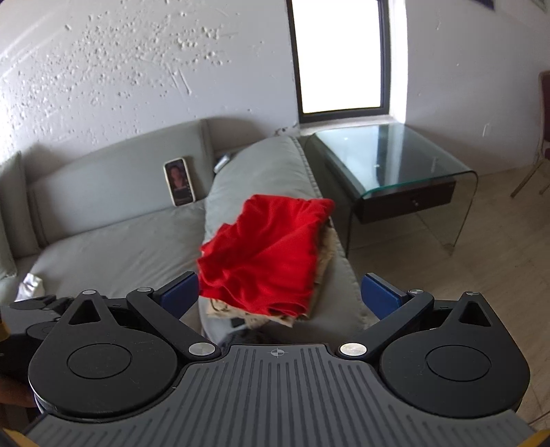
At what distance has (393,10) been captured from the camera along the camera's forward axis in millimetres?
770

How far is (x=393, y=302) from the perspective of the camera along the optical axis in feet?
0.314

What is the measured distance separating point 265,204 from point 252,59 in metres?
0.596

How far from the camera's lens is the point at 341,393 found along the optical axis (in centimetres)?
4.3

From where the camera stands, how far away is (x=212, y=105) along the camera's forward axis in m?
0.850

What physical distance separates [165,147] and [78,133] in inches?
17.36

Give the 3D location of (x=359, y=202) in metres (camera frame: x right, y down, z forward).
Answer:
(0.221, -0.046, 0.716)

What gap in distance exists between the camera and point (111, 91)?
0.712 metres

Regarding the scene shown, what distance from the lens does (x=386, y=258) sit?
1.021 meters

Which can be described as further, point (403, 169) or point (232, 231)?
point (403, 169)

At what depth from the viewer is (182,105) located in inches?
32.37

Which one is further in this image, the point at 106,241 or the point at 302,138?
the point at 302,138

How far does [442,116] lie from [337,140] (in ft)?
2.141

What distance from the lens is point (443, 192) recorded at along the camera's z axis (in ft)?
2.535

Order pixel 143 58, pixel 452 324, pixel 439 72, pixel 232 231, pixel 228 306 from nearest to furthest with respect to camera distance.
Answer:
pixel 452 324 < pixel 228 306 < pixel 232 231 < pixel 143 58 < pixel 439 72

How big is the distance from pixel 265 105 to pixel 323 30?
41.7 cm

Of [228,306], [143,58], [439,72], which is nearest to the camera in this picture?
[228,306]

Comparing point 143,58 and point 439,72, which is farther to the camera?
point 439,72

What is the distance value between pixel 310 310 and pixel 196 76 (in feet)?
2.729

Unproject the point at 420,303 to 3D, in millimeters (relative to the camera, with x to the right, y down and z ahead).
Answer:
(49, 30, 77)

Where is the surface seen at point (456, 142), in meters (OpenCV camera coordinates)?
(0.987, -0.431, 1.163)

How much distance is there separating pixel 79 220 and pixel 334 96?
47.64 inches

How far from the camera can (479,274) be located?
86.0cm
